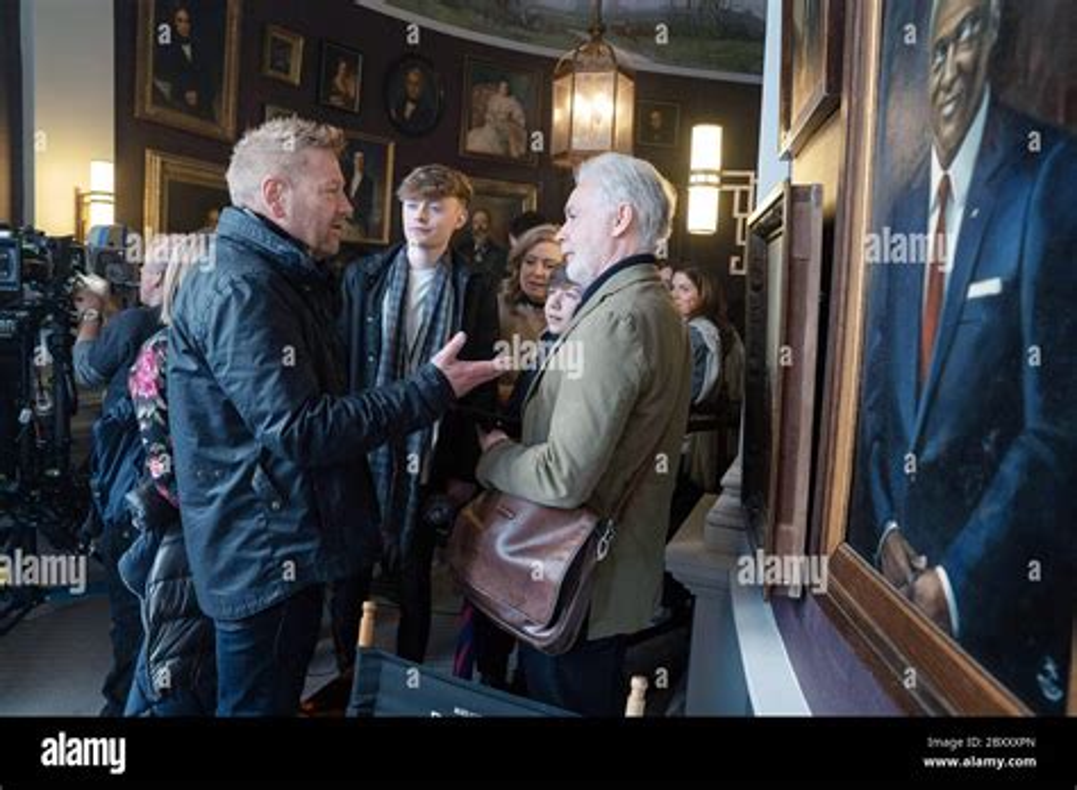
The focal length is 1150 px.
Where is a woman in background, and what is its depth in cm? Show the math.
Location: (162, 539)
Edge pixels: (157, 239), (171, 711)
Apparent size = sqrt((171 - 157)^2 + (711 - 239)^2) = 472 px
Real size: about 113.8 cm
Depth = focal length * real size / apparent size = 1150 * 113.8 / 472 = 277.3 cm
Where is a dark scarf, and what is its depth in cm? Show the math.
Location: (391, 371)
Edge pixels: (391, 561), (405, 248)
Apparent size = sqrt((405 - 391)^2 + (561 - 248)^2) = 313 px
Real size: about 95.2 cm
Depth = focal length * real size / apparent size = 1150 * 95.2 / 313 = 349.8 cm
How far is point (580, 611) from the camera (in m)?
2.49
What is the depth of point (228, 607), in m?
2.52
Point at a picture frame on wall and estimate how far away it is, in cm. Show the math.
Location: (782, 368)
Edge pixels: (773, 591), (787, 182)
Apparent size = sqrt((787 - 773)^2 + (591 - 182)^2) = 409 px
Real size: about 86.2 cm
Depth = focal length * real size / apparent size = 1150 * 86.2 / 409 = 242.4 cm
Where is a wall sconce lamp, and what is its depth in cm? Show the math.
Location: (705, 178)
Edge pixels: (703, 234), (707, 123)
Apparent size = sqrt((707 - 703)^2 + (234 - 123)^2) = 111 px
Real size: about 45.6 cm
Depth = focal length * real size / apparent size = 1150 * 45.6 / 111 = 472.4 cm
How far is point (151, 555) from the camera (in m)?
2.82
